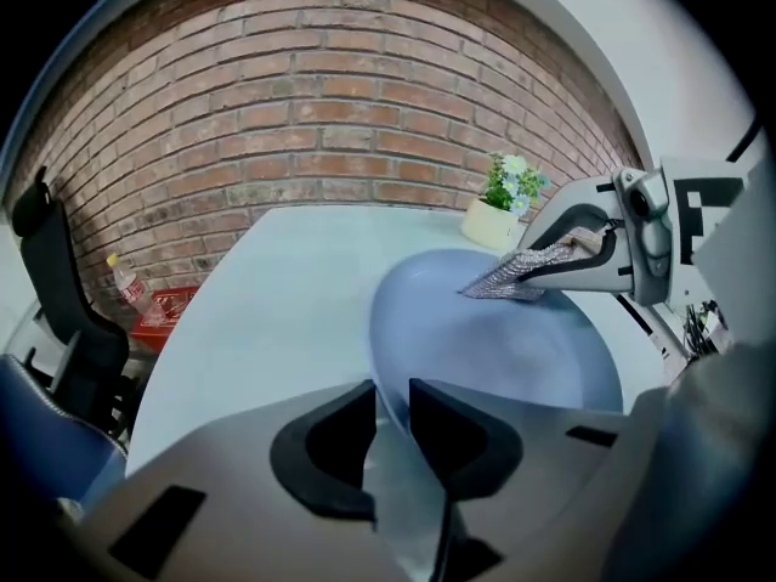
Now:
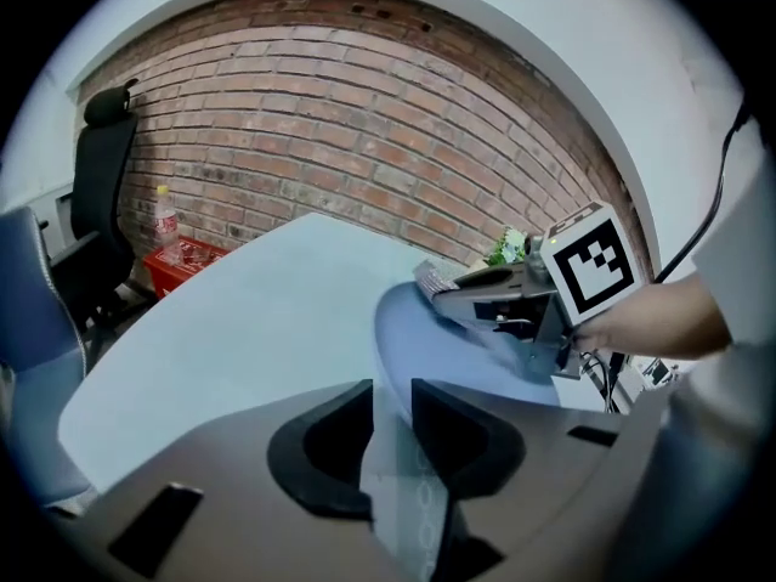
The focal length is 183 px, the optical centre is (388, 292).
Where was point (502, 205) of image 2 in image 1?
[479, 132]
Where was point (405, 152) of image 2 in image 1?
[349, 103]
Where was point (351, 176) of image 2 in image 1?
[297, 153]
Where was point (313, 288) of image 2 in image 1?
[292, 308]
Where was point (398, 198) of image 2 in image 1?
[359, 157]
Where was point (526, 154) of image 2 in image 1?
[490, 70]
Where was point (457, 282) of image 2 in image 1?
moved
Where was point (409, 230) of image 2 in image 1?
[384, 189]
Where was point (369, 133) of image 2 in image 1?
[300, 97]
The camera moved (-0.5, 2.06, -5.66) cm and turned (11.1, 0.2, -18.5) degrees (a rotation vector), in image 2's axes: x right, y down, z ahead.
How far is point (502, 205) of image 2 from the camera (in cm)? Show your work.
Match in image 1: (479, 132)
Lens distortion: too large to triangulate
Depth by eye: about 48.0 cm
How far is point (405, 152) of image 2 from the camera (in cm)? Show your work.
Match in image 1: (349, 103)
Lens distortion: too large to triangulate
Depth by eye: about 40.6 cm
